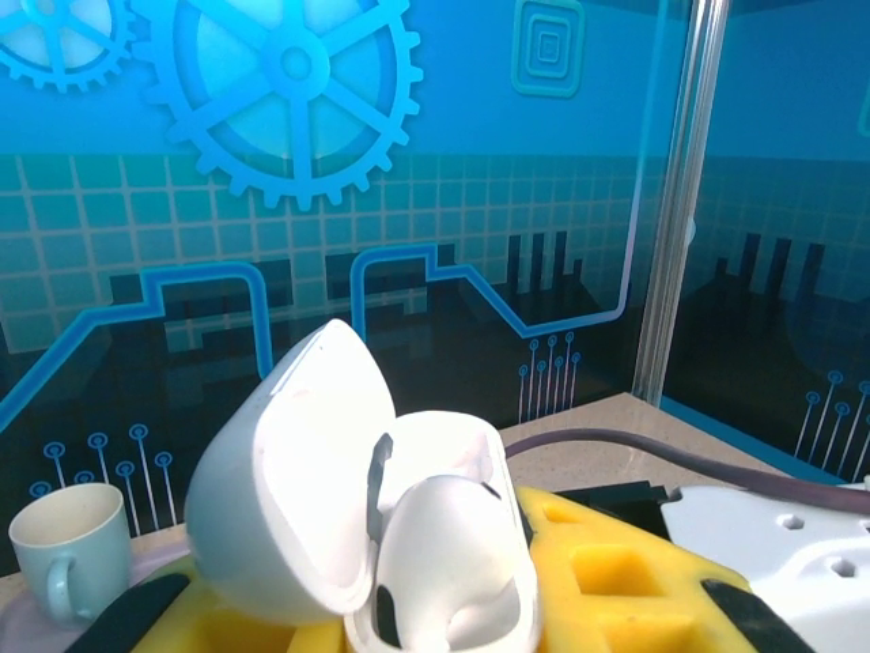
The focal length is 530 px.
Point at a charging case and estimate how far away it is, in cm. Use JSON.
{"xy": [301, 479], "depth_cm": 5.5}
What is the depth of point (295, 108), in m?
0.543
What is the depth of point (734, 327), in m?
0.817
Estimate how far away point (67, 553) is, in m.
0.423
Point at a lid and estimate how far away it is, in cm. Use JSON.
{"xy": [331, 408], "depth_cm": 7.1}
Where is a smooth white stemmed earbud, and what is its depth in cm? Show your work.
Position in the image: (449, 558)
Edges: (394, 607), (496, 495)
Size in the image = √((496 − 394)² + (607 − 495)²) = 151 px
Actual size ≈ 1.6 cm
Distance = focal length × actual size ÷ size in the image = 530 × 1.6 ÷ 151 = 5.6 cm
